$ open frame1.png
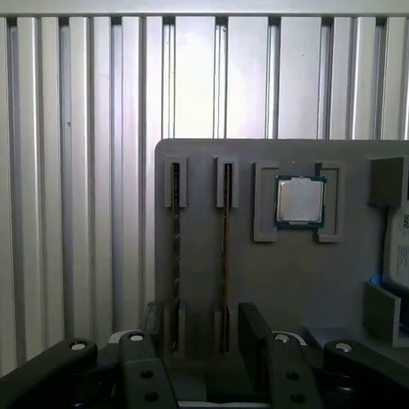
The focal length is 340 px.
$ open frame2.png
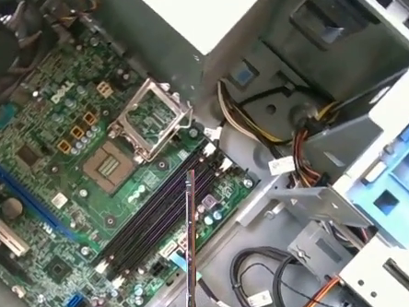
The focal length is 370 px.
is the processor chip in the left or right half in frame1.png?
right
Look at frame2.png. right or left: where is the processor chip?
left
